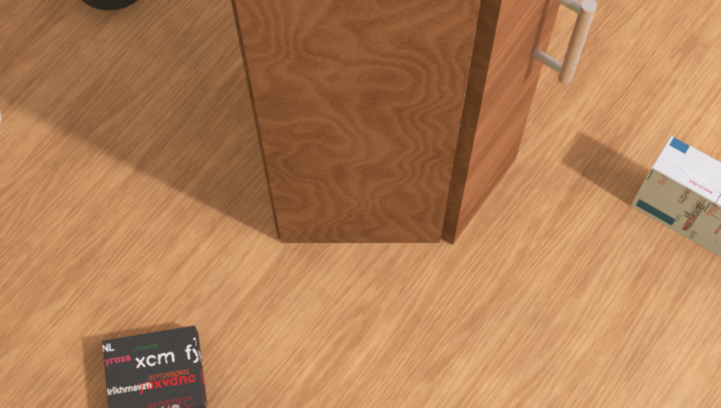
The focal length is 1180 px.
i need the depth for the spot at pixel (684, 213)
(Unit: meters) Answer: 1.097 m.
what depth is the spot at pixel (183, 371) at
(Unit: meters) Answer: 1.060 m.
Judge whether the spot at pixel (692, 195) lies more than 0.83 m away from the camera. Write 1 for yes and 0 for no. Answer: 1
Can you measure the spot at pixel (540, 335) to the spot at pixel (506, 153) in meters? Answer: 0.172 m.
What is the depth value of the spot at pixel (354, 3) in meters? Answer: 0.736 m.
